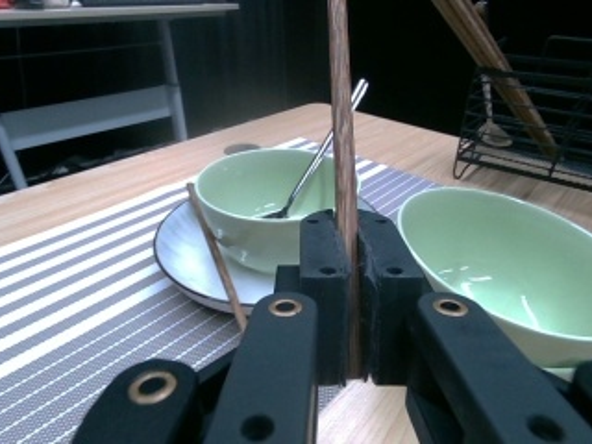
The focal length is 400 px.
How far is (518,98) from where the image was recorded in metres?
0.408

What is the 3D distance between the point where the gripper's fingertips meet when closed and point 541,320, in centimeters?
18.8

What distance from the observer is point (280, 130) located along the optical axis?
1.996 ft

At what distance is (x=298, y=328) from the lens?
65 mm

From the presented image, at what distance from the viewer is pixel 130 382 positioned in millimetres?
56

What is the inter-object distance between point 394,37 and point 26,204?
1.093 metres

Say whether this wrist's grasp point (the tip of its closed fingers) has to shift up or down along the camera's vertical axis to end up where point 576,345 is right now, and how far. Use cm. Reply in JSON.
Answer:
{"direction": "down", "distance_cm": 4.1}

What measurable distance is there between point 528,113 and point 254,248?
0.337 m

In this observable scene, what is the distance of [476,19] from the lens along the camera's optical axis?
36.9 cm

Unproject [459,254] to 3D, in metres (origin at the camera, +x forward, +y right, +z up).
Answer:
(0.262, 0.108, -0.021)

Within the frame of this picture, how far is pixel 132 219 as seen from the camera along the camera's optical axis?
390 millimetres

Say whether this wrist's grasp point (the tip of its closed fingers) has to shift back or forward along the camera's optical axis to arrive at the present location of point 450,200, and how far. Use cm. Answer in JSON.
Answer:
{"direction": "forward", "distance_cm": 13.7}

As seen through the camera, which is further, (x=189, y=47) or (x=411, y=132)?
(x=189, y=47)

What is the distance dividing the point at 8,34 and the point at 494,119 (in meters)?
1.894

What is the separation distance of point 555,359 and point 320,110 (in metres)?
0.600

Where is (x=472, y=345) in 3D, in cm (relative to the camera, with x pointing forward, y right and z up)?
(6.1, 2.7, -1.9)

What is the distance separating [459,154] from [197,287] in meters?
0.334

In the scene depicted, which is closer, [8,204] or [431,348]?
[431,348]

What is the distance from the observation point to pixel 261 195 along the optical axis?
34.7cm

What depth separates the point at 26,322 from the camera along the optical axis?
0.904 feet

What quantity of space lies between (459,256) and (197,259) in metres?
0.197

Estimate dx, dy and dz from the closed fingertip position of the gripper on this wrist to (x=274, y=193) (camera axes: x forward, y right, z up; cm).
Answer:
(23.8, -3.0, 3.3)

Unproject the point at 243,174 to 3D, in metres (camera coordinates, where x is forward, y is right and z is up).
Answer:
(0.337, -0.044, 0.039)

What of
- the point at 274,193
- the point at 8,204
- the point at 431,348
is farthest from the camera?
the point at 8,204

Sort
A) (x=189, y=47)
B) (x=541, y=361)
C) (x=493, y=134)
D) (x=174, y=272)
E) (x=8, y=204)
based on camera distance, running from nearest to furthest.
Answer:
(x=541, y=361)
(x=174, y=272)
(x=8, y=204)
(x=493, y=134)
(x=189, y=47)

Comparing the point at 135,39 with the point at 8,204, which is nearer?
the point at 8,204

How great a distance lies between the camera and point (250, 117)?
8.368 feet
